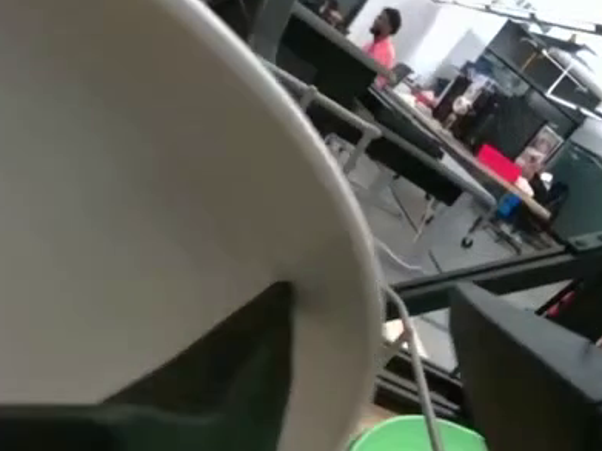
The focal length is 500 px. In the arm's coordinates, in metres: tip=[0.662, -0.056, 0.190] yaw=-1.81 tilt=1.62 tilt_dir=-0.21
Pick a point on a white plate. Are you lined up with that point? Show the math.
White plate: pixel (86, 182)
Where the gripper would land if lowered vertically: (332, 361)
Gap right in the image ≈ -0.066 m
Gap up in the image ≈ 0.002 m
Image right, in the arm's axes = (cos(yaw), sin(yaw)) = (cos(-1.81), sin(-1.81)) = (-0.237, -0.972)
Image up, in the arm's axes = (-sin(yaw), cos(yaw)) = (0.972, -0.237)
Move = gap right × image right + gap up × image up = -0.066 × (-0.237, -0.972) + 0.002 × (0.972, -0.237) = (0.018, 0.064) m
Target = tip + move = (0.662, -0.056) + (0.018, 0.064) = (0.680, 0.008) m
Distance to move = √(0.018² + 0.064²) = 0.066 m
Lined up (within 0.02 m)? 0.066 ≥ 0.02, so no
